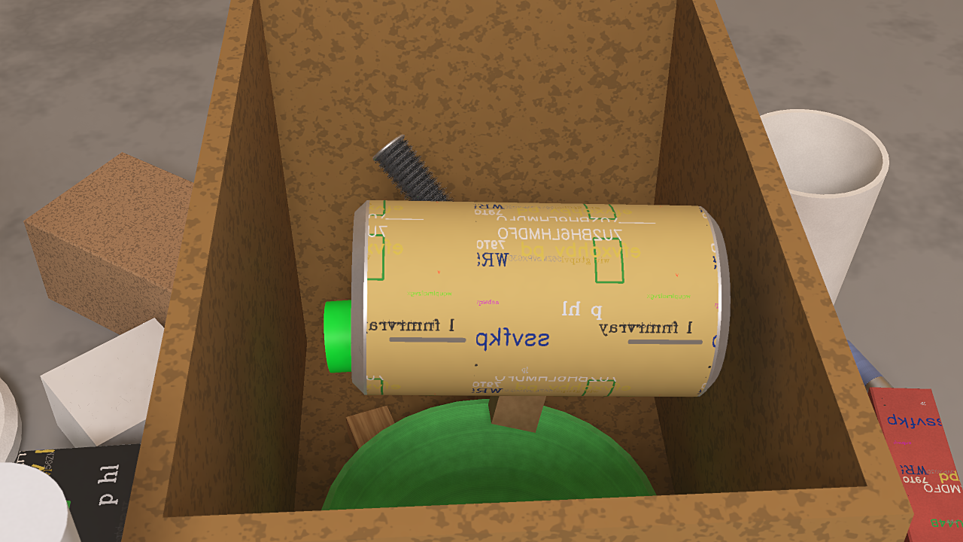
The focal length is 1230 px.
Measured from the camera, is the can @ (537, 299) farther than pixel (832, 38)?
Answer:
no
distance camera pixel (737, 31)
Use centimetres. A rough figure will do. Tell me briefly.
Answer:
Roughly 91 centimeters.
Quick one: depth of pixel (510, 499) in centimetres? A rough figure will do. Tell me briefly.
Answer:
58 centimeters.
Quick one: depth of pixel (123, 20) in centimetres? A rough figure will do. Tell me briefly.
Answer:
93 centimeters.
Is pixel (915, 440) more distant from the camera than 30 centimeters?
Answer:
yes
